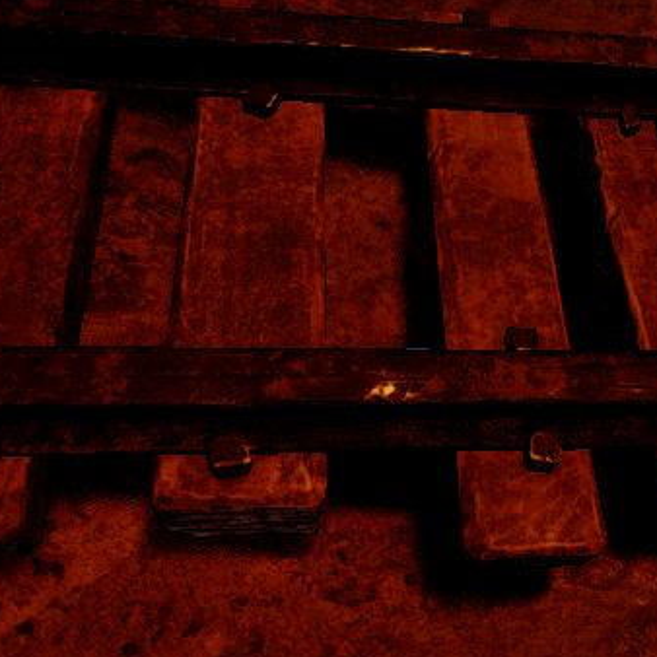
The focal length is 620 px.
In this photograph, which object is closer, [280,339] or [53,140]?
[280,339]

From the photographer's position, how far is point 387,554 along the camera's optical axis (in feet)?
3.37

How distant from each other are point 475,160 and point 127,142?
26.6 inches

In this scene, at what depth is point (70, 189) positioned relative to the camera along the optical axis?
3.81 feet

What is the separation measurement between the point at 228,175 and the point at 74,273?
31 centimetres

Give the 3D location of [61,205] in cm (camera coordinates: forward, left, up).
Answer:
(114, 43, 19)

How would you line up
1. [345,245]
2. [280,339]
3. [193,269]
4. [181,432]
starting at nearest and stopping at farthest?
[181,432] < [280,339] < [193,269] < [345,245]

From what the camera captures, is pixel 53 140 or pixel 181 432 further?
pixel 53 140

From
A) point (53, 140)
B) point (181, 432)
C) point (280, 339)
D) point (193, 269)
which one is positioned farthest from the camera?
point (53, 140)

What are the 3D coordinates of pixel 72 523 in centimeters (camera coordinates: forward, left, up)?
(102, 40, -32)

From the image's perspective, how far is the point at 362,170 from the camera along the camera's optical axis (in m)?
1.44

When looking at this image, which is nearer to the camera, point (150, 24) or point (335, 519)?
point (335, 519)

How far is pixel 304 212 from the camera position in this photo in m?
1.14

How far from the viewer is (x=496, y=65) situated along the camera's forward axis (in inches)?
48.6

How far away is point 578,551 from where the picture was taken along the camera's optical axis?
82cm

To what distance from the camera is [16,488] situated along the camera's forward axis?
883 mm

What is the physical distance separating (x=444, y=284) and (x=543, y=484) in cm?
38

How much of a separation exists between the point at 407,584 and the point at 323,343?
17.0 inches

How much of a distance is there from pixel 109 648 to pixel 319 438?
444 millimetres

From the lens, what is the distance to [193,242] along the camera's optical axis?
1.10 meters

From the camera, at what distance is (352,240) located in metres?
1.35

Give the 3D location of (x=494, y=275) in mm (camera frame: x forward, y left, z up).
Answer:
(1068, -290, 89)

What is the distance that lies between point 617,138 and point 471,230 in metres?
0.40
